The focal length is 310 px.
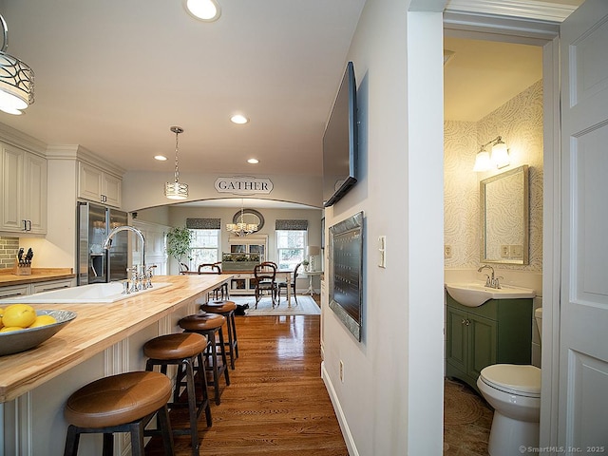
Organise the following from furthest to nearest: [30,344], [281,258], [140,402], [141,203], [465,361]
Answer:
[281,258]
[141,203]
[465,361]
[140,402]
[30,344]

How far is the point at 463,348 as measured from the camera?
8.38ft

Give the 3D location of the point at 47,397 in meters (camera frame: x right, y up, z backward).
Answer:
(-0.92, -0.61, -1.11)

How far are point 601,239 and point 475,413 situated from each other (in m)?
1.70

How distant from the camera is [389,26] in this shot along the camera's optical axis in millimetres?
1188

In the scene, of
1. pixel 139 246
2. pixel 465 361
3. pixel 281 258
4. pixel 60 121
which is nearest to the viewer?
pixel 465 361

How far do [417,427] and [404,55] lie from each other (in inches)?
46.9

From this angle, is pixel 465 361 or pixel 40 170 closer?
pixel 465 361

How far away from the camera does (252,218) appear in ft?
28.7

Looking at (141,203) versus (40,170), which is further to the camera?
(141,203)

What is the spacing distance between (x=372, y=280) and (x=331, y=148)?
1.03 meters

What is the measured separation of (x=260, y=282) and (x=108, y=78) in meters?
5.15

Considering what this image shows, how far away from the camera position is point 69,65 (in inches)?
82.0

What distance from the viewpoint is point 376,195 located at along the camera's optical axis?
1.35 m

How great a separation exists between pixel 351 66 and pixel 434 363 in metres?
1.39

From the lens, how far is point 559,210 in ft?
4.27

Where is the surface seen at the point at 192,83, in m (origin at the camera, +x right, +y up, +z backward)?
(-0.84, 1.09, -2.33)

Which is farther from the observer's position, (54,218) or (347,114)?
(54,218)

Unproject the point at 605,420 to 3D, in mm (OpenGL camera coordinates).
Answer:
(1038, -662, -1067)

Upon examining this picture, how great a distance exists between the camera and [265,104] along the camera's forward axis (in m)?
2.68

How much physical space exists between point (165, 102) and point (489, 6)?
2401mm

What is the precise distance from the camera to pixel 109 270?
4.19m

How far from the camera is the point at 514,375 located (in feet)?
5.45
